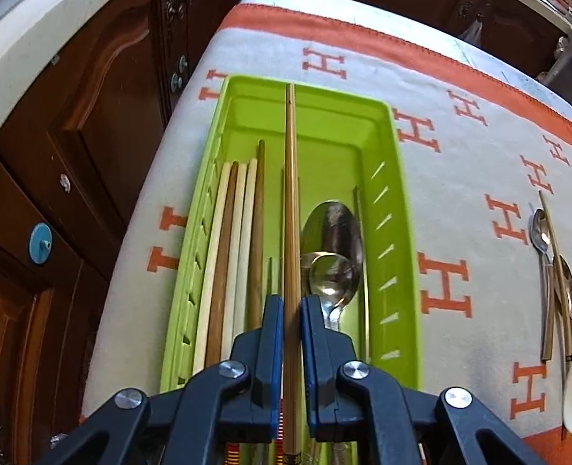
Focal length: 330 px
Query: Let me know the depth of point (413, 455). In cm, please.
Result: 5.1 centimetres
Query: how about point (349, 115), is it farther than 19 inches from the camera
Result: no
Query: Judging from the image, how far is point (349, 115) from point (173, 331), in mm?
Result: 186 millimetres
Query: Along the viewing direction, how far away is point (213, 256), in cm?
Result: 18.6 centimetres
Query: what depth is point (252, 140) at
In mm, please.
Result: 235 millimetres
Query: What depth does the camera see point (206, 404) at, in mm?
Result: 67 millimetres
